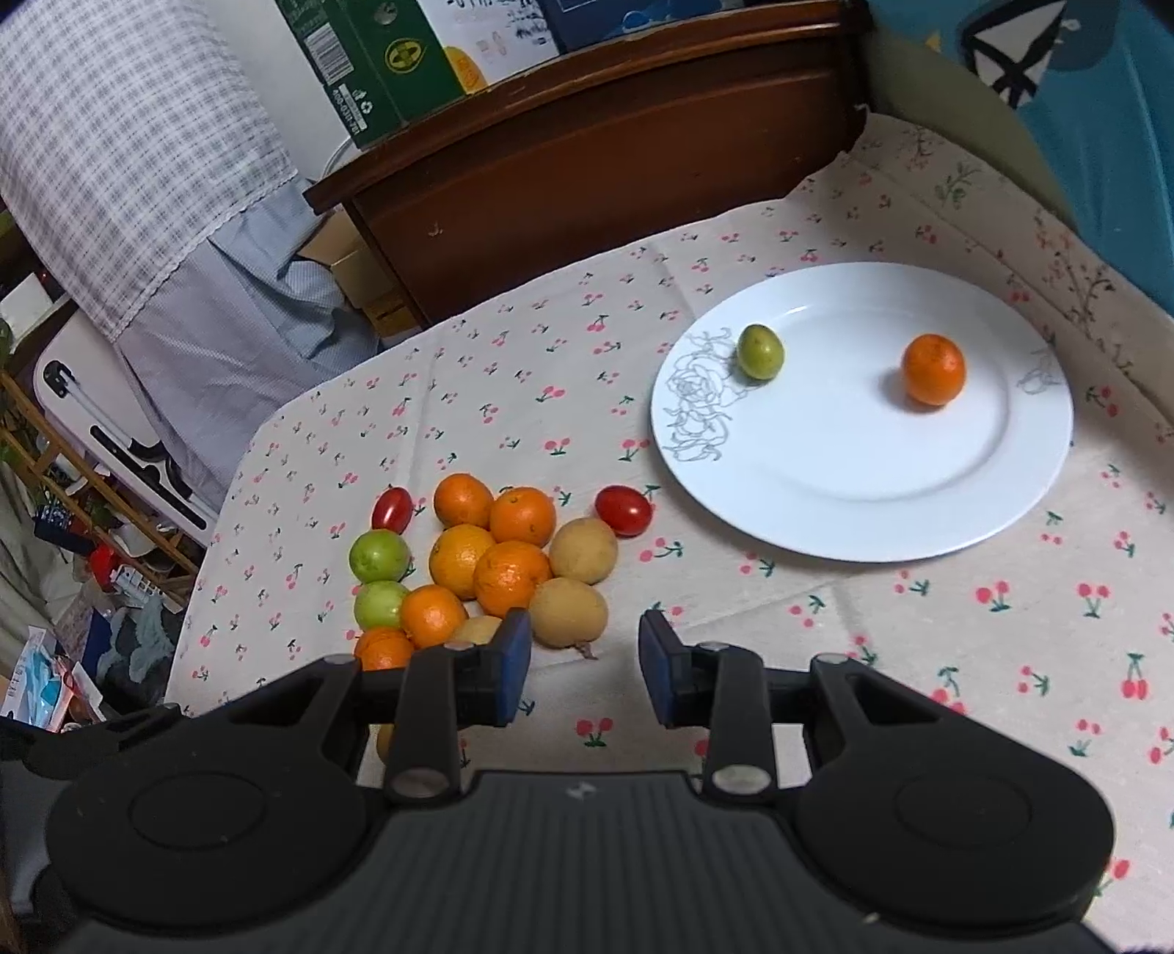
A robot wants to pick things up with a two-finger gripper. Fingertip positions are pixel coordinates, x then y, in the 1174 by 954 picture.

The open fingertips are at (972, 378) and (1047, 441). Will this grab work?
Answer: No

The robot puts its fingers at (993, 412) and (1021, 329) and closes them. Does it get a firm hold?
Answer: No

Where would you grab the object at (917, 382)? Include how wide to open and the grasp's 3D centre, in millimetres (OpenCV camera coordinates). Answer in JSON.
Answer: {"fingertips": [[877, 364], [988, 417]], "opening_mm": 60, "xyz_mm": [156, -46, 204]}

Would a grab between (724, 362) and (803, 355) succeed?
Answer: Yes

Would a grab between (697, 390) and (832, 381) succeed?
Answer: No

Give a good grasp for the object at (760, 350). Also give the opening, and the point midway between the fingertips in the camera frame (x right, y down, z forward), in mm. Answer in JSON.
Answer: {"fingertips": [[721, 371], [805, 357]], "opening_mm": 44, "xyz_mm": [90, -64, 256]}

